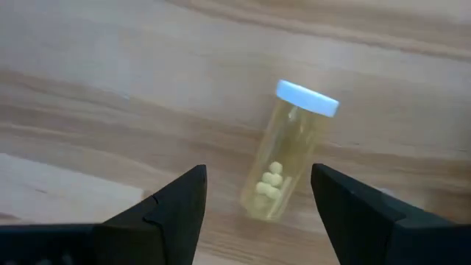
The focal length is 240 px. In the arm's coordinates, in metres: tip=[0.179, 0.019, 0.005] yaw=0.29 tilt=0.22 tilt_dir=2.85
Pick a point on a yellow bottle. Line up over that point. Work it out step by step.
Yellow bottle: pixel (288, 152)
Where the gripper would land: (266, 159)
Error right in the image ~ 0.012 m
Error up in the image ~ 0.005 m
Image right, in the arm's axes = (cos(yaw), sin(yaw)) = (cos(0.29), sin(0.29)) = (0.958, 0.286)
Image up, in the arm's axes = (-sin(yaw), cos(yaw)) = (-0.286, 0.958)
Move = error right * image right + error up * image up = 0.012 * (0.958, 0.286) + 0.005 * (-0.286, 0.958) = (0.010, 0.008) m
New position = tip + move = (0.179, 0.019) + (0.010, 0.008) = (0.189, 0.027) m
Length of the move = sqrt(0.010**2 + 0.008**2) = 0.013 m
Lined up before moving (within 0.02 m)? 0.013 < 0.02, so yes
